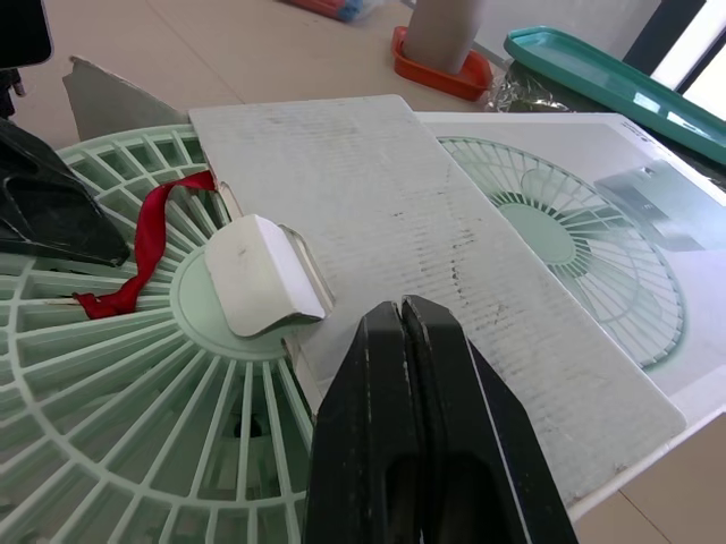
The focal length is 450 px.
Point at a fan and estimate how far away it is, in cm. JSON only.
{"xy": [588, 244], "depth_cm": 16.1}
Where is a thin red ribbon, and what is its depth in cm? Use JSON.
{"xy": [150, 244], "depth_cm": 11.2}
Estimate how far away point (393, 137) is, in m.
0.162
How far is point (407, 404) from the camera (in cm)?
6.5
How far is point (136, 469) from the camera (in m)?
0.086
